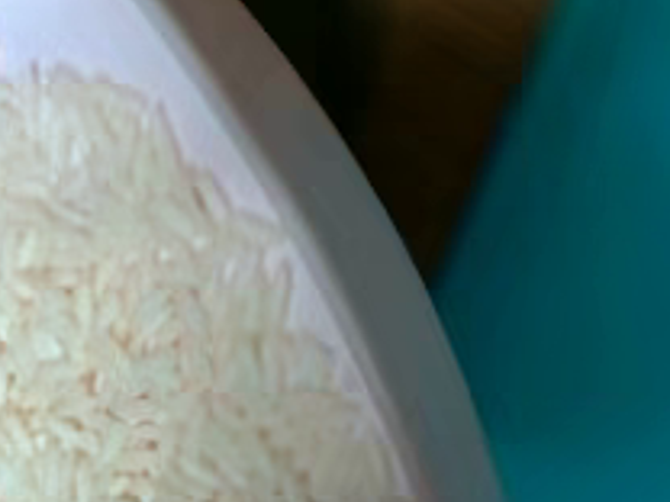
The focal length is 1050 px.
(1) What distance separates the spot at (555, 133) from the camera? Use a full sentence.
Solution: From the lens, the spot at (555, 133) is about 9.0 in away.
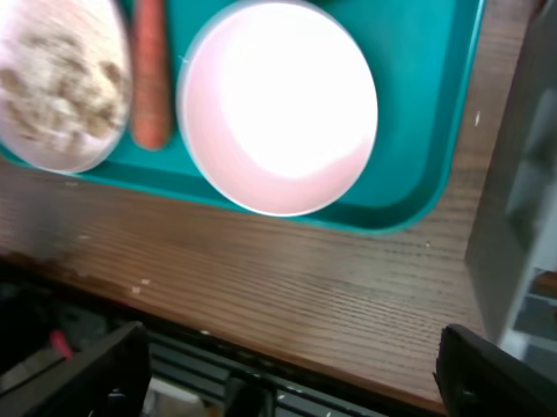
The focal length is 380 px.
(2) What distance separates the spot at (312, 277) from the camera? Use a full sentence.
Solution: From the lens, the spot at (312, 277) is about 11.7 in away.
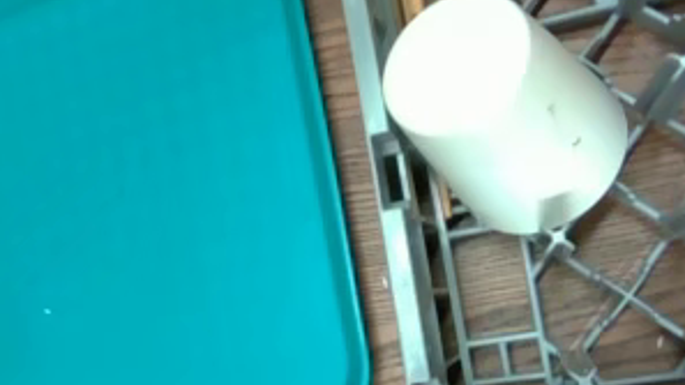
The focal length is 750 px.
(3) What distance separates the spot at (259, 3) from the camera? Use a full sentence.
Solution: From the lens, the spot at (259, 3) is about 16.5 in away.
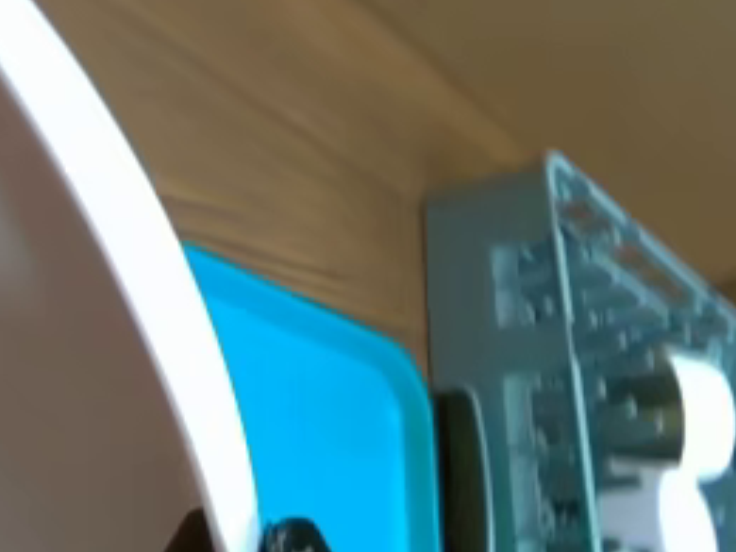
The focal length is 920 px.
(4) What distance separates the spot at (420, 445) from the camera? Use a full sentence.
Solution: From the lens, the spot at (420, 445) is about 24.0 in away.
